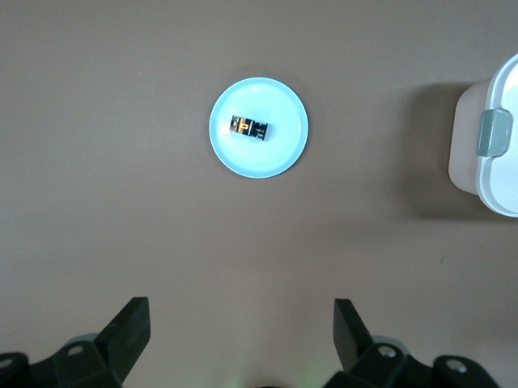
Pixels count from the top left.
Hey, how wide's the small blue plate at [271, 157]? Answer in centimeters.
around 18.6 centimeters

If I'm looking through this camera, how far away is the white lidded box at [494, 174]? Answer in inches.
around 17.4 inches

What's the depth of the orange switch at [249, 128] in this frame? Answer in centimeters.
around 56.6 centimeters

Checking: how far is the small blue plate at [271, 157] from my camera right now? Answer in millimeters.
around 603 millimeters

